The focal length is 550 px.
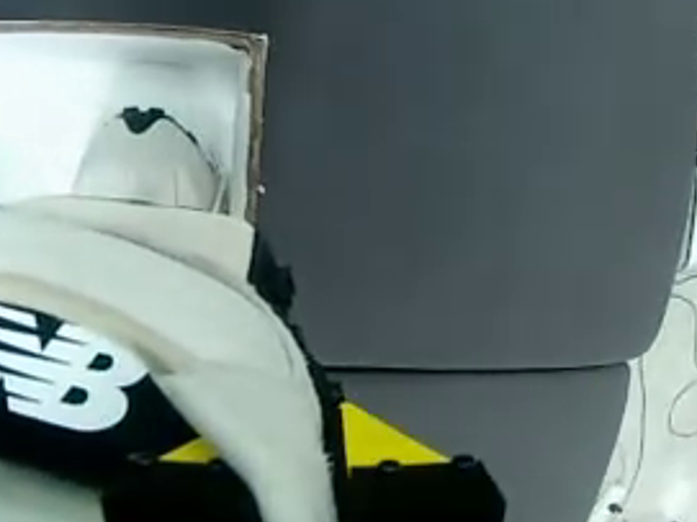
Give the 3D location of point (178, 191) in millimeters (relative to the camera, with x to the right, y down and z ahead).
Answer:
(-89, -36, 275)

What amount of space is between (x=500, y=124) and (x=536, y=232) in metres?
0.09

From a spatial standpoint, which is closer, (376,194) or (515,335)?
(376,194)

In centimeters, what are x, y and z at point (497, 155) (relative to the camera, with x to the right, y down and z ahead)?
(10.9, -7.5, 37.8)

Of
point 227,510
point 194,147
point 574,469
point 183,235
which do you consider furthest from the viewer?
point 574,469

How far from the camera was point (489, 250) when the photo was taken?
39.2cm

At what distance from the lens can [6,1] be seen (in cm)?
28.3

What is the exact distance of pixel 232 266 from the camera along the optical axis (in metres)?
0.14

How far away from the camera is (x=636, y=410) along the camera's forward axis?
146.8cm

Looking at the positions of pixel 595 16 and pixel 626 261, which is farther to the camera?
pixel 626 261

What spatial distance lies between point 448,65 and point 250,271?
0.892 feet

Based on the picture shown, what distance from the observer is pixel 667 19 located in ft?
1.28

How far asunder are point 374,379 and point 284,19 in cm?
26.0

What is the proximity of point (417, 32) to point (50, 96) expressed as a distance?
25.1 centimetres

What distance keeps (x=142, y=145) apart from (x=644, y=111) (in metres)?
0.39

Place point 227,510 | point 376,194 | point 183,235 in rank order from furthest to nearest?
point 376,194 > point 183,235 > point 227,510

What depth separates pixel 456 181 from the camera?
1.231 feet

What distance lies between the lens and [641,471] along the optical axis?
60.61 inches

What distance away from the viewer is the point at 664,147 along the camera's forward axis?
16.23 inches

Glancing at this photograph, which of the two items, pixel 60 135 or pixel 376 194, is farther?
pixel 376 194

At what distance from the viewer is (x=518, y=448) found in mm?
437

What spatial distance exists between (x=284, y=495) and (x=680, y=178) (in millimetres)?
473

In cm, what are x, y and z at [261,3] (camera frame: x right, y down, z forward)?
(-5.5, -16.7, 32.3)
